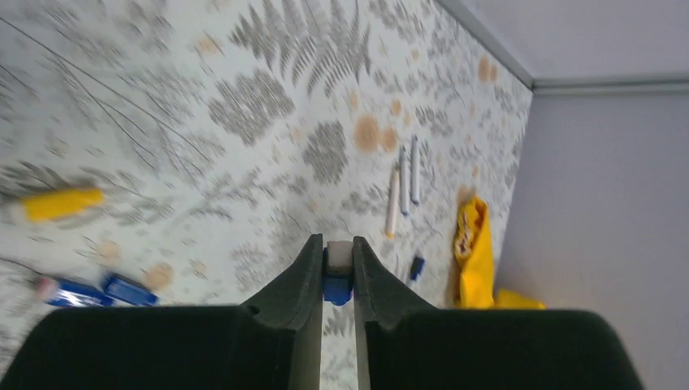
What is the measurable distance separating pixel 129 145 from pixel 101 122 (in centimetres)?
1.9

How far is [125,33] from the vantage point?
0.205m

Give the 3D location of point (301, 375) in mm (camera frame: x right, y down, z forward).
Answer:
(-8, 31, 61)

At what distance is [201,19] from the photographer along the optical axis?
0.235 metres

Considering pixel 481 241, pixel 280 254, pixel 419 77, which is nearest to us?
pixel 280 254

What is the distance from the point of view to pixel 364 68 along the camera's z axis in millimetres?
356

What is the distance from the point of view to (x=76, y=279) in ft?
0.686

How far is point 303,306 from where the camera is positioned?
76 millimetres

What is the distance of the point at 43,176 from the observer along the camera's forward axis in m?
0.190

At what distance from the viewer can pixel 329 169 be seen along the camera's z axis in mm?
345

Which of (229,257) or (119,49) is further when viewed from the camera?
(229,257)

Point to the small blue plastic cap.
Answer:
[338, 286]

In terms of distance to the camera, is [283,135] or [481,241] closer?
[283,135]

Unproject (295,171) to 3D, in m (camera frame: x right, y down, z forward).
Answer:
(-0.046, -0.024, 0.316)

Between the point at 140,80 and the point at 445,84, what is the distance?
378 mm

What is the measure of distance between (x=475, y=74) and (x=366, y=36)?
0.259 metres

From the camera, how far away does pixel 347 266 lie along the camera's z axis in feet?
0.404

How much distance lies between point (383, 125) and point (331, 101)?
8.6cm
